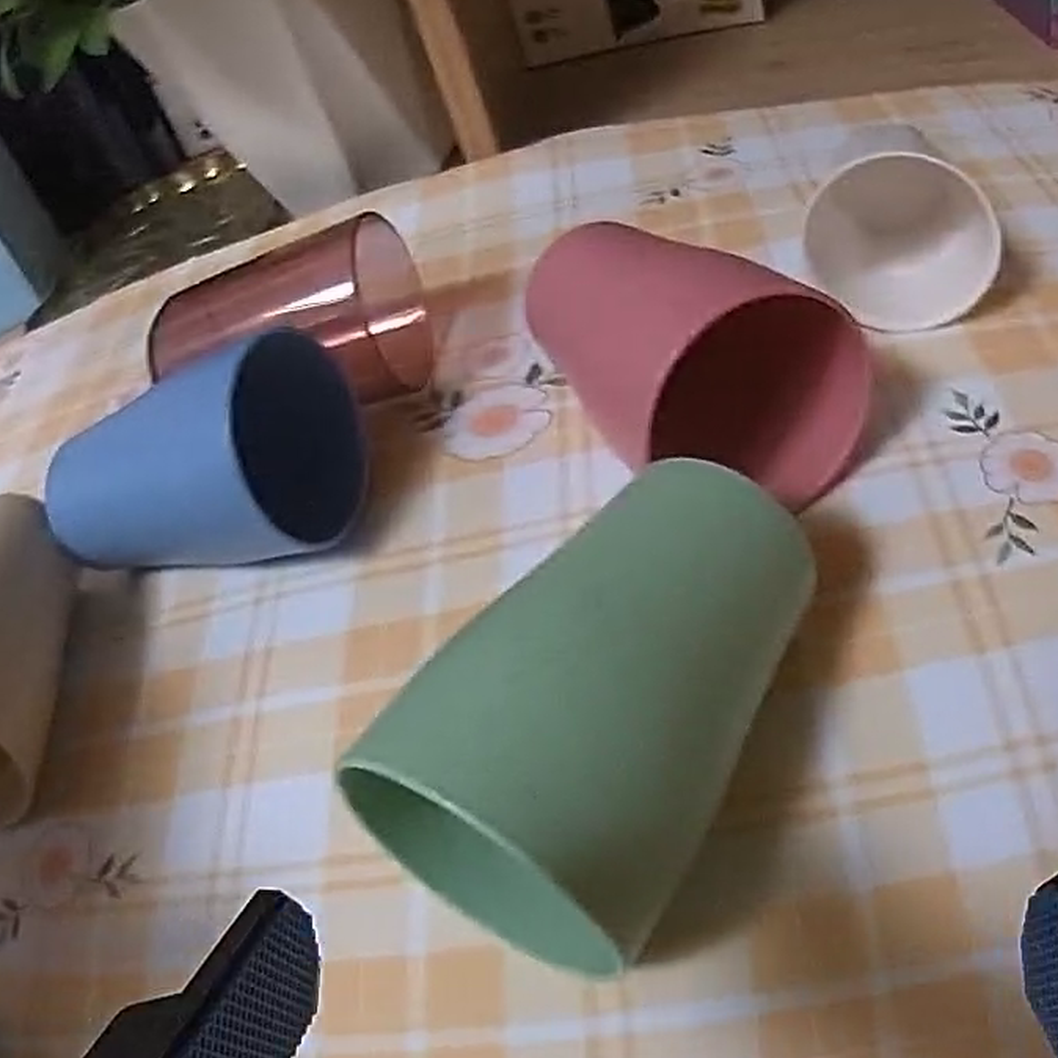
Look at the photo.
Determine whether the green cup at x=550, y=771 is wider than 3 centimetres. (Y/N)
Y

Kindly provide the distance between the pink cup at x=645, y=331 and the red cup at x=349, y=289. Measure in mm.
120

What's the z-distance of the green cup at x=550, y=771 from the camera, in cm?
17.0

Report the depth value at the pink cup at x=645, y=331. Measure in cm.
24.0

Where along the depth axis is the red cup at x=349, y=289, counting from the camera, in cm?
29.6

